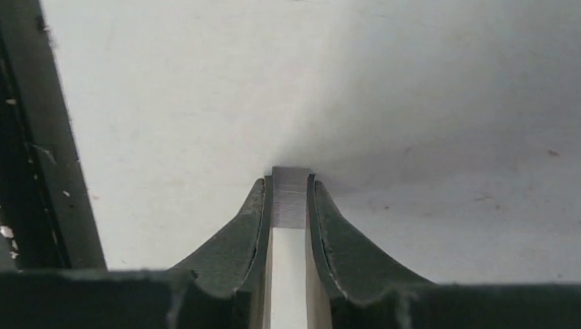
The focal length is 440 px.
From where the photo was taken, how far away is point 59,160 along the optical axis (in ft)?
0.541

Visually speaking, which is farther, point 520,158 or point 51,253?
point 51,253

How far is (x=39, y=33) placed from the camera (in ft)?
0.450

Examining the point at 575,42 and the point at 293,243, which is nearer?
the point at 575,42

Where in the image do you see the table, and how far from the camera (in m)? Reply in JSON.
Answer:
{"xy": [470, 47], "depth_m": 0.125}

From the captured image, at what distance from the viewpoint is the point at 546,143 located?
0.453 ft

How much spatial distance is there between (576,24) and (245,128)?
0.102 m

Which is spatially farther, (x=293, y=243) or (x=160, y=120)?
(x=293, y=243)

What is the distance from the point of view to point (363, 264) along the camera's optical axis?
79 mm

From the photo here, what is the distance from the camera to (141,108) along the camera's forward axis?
0.142m

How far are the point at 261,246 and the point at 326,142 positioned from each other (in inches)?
2.39

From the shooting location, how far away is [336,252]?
8.6 centimetres

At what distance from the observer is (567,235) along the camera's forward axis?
0.155 metres

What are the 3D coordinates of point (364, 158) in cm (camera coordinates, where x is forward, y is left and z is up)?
(14.6, -2.4, 0.2)

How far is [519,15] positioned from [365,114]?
0.169 ft

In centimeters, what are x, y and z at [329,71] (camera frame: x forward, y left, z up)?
(13.1, -1.2, 2.8)

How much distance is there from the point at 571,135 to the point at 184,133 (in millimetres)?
124

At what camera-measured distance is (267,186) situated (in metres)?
0.134
